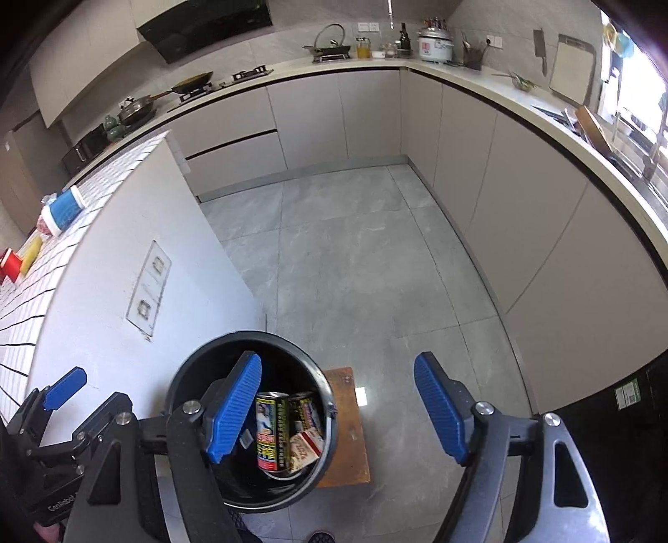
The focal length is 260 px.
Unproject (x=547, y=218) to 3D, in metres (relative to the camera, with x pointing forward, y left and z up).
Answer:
(0.536, -0.611, 0.204)

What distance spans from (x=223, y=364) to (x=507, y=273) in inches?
37.97

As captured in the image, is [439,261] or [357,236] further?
[357,236]

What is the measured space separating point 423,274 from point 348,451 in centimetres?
89.8

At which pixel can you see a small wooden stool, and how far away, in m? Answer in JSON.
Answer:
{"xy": [350, 425], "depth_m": 0.445}

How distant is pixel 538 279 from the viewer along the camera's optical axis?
0.641 meters

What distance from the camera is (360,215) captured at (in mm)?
1410

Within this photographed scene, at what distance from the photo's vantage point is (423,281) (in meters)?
1.116

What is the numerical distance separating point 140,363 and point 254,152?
1.570 metres

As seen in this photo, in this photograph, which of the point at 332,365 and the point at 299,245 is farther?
the point at 299,245

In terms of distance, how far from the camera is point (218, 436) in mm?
64

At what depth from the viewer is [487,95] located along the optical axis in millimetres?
575

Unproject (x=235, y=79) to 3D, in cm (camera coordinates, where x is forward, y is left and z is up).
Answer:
(117.1, 66.8, 138.2)

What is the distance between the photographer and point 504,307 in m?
0.885

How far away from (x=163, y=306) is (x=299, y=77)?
144.7 centimetres

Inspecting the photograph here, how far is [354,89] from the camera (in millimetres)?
1198

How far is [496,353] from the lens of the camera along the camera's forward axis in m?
0.881

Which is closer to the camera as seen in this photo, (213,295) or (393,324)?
(213,295)
